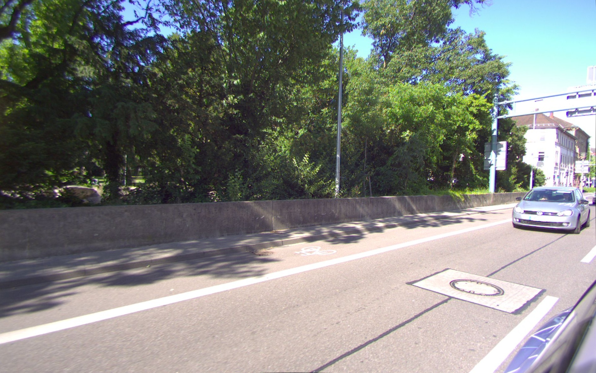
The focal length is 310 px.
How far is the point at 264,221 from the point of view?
27.4ft

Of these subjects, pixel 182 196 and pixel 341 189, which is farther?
pixel 341 189

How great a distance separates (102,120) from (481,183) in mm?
23976

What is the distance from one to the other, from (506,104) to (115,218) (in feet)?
84.7

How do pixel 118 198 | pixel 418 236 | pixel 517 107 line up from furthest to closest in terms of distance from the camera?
pixel 517 107 > pixel 418 236 > pixel 118 198

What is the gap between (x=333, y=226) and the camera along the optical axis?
31.1 ft

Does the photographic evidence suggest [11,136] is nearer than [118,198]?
Yes

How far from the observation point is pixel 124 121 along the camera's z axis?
7.16 m

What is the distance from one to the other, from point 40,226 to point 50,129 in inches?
98.2

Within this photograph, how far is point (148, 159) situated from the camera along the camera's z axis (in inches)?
300

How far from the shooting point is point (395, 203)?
12.4 meters

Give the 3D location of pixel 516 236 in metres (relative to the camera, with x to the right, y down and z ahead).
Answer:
(6.35, 1.47, 8.77)

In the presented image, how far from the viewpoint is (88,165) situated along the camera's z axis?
8.17 m

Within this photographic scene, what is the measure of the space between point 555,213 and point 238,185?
32.3 ft

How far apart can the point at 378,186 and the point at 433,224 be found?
21.2 ft

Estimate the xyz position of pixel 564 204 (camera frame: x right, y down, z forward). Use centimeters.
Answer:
(868, 67, 990)

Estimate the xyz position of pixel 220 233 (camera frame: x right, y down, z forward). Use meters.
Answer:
(-1.79, 1.18, 7.50)

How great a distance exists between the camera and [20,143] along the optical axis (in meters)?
6.13

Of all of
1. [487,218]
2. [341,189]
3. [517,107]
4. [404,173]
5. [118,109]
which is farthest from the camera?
[517,107]

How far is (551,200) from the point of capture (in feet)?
34.1

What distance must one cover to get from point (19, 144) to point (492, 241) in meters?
10.9

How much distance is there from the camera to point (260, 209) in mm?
8237

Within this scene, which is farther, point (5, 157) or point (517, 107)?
point (517, 107)
